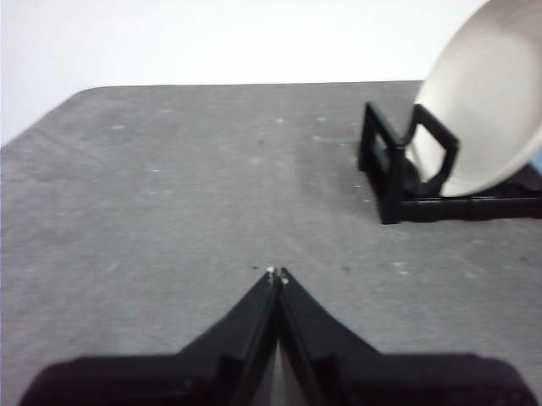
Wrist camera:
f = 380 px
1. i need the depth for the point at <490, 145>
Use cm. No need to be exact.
35 centimeters.
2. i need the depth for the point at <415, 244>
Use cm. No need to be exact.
34 centimeters.
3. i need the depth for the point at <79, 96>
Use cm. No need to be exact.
69 centimeters.
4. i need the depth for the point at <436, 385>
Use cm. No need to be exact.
5 centimeters.
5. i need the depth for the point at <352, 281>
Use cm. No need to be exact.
30 centimeters.
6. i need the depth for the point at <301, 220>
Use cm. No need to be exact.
37 centimeters.
